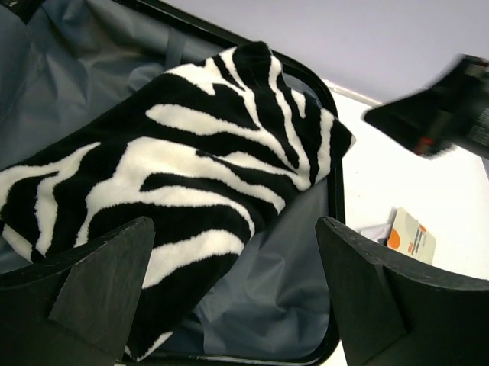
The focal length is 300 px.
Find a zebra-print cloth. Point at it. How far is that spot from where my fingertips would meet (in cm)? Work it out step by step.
Where the fingertips would meet: pixel (234, 220), depth ≈ 14.9 cm
Zebra-print cloth: pixel (208, 152), depth ≈ 36.5 cm
Forward = object depth - fingertip depth = 36.5 - 14.9 = 21.6 cm
Right of the fingertips ≈ -4.1 cm
Down from the fingertips ≈ -5.9 cm
Distance = sqrt(forward^2 + right^2 + down^2) = sqrt(21.6^2 + (-4.1)^2 + (-5.9)^2) = 22.8 cm
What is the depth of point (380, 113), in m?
0.34
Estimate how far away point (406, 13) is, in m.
0.52
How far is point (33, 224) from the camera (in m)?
0.30
